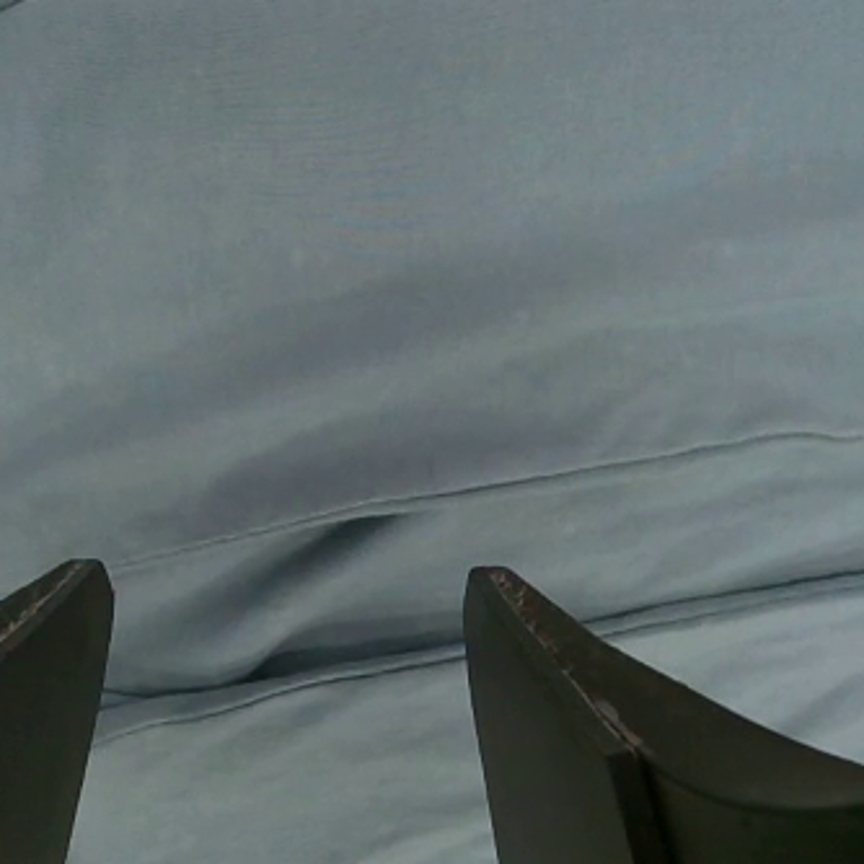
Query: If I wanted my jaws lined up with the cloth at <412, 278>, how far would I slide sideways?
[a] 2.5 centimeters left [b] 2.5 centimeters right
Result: [b] 2.5 centimeters right
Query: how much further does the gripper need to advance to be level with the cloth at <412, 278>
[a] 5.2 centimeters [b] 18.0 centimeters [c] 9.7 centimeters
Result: [c] 9.7 centimeters
